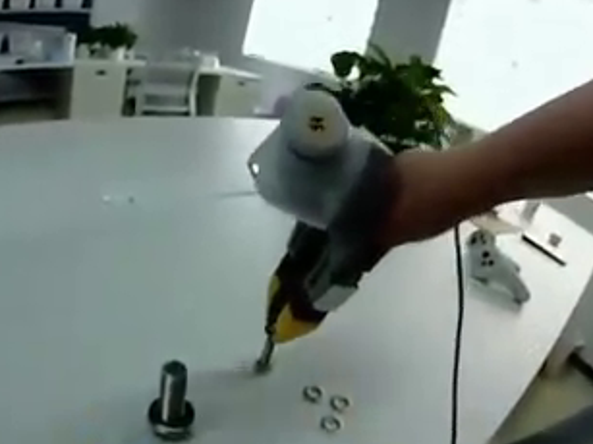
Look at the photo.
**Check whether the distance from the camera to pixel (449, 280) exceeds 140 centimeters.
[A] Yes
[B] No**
B

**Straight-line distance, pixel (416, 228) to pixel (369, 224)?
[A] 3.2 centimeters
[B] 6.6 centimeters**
A

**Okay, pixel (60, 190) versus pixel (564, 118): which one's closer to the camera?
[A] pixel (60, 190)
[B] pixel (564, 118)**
B

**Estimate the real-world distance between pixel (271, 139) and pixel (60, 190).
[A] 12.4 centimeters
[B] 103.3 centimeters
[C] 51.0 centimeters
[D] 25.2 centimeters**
C

